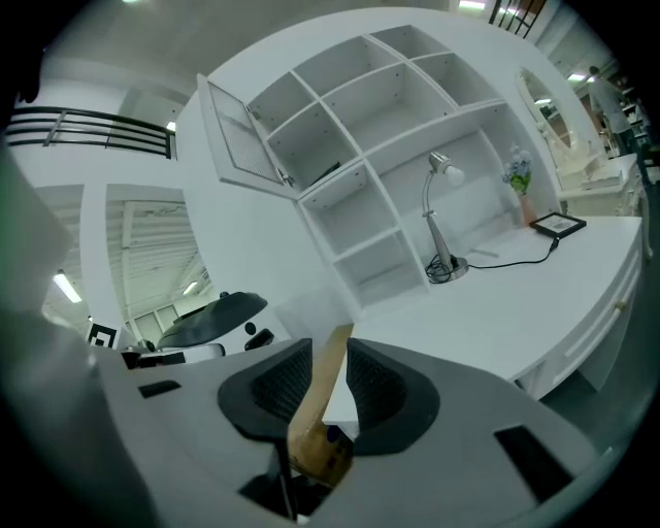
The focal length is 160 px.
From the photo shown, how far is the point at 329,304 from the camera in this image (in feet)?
2.769

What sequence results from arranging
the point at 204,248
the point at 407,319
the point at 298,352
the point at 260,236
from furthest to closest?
the point at 204,248 → the point at 260,236 → the point at 407,319 → the point at 298,352

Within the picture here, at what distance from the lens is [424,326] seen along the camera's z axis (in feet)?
1.115

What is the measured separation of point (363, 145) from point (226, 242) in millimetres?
1090

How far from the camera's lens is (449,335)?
10.43 inches

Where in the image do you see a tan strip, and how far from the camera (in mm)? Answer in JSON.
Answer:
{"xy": [316, 403], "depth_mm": 346}

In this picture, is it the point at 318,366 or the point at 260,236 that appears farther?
the point at 260,236

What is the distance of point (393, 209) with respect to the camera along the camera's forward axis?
1.465ft

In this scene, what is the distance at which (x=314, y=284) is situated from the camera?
0.854 m

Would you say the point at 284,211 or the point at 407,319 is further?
the point at 284,211

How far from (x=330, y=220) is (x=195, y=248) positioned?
3.648 m

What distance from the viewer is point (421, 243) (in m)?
0.648

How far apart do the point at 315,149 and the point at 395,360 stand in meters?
0.889

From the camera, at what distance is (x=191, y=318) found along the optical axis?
1.455 feet

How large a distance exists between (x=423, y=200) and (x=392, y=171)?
7.63 inches

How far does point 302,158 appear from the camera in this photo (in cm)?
71.3

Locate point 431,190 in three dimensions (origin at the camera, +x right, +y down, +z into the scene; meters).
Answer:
(0.462, -0.327, 0.591)

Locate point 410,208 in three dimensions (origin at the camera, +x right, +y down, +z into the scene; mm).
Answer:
(371, -244, 638)
